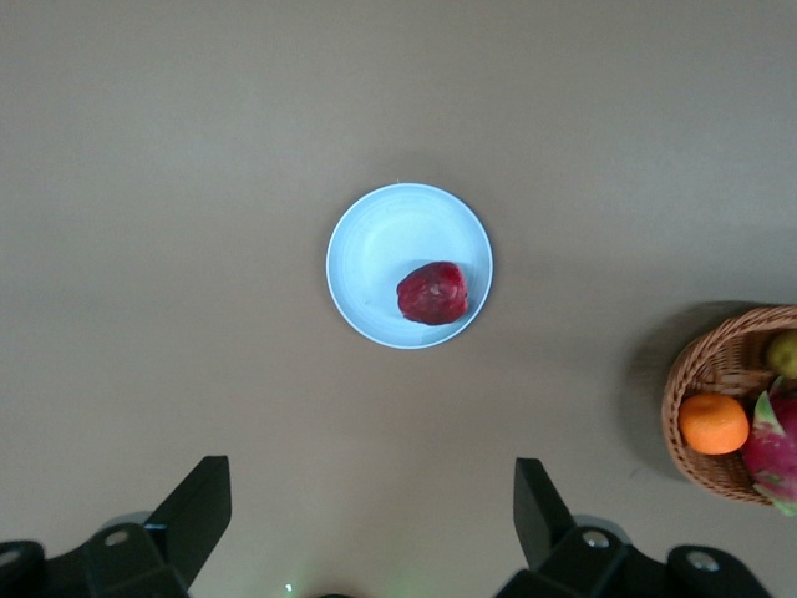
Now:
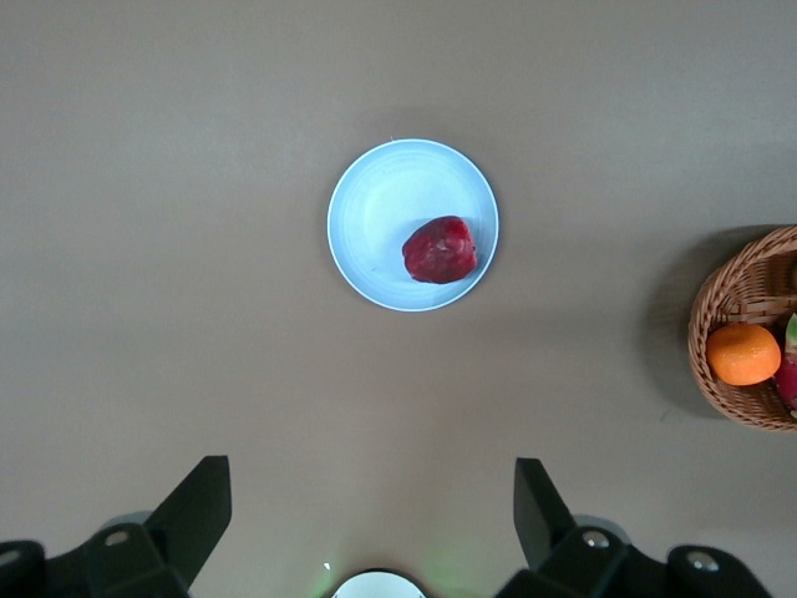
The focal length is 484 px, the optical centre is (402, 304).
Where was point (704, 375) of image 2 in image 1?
[674, 440]
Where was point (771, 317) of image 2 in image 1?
[743, 389]
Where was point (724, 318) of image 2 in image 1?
[699, 385]
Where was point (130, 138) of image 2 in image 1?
[144, 150]
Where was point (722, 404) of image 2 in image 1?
[689, 470]
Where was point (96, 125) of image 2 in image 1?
[112, 133]
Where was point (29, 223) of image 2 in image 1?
[33, 220]
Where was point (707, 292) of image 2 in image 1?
[685, 360]
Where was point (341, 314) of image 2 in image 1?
[331, 342]
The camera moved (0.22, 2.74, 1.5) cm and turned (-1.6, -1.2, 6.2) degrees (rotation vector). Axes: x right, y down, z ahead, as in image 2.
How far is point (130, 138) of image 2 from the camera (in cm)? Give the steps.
In image 1: (144, 150)
Lens distortion: small
Corrected for the turn = (144, 150) rotated by (1.6, 1.2, -6.2) degrees = (139, 165)
Disparity in y = 165 - 138 = 27 px
Pixels from centre = 165 - 304 = -139 px
Depth = (focal length · move down - pixels from centre · move ahead) / disparity = (484 · 2.74 - (-139) · 1.5) / 27 = (1326.16 - (-208.5)) / 27 = 1534.66 / 27 = 56.8 cm
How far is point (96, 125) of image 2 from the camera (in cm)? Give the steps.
In image 1: (112, 133)
Lens distortion: small
Corrected for the turn = (112, 133) rotated by (1.6, 1.2, -6.2) degrees = (106, 152)
Disparity in y = 152 - 125 = 27 px
Pixels from centre = 152 - 304 = -152 px
Depth = (focal length · move down - pixels from centre · move ahead) / disparity = (484 · 2.74 - (-152) · 1.5) / 27 = (1326.16 - (-228)) / 27 = 1554.16 / 27 = 57.6 cm
